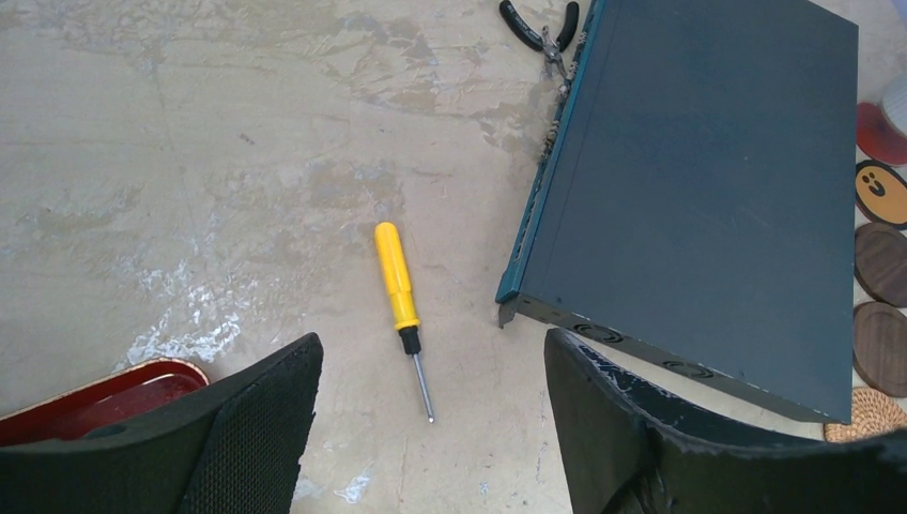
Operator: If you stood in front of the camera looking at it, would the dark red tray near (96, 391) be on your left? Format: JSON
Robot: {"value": "no"}
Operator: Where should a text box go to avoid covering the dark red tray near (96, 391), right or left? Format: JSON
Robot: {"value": "right"}
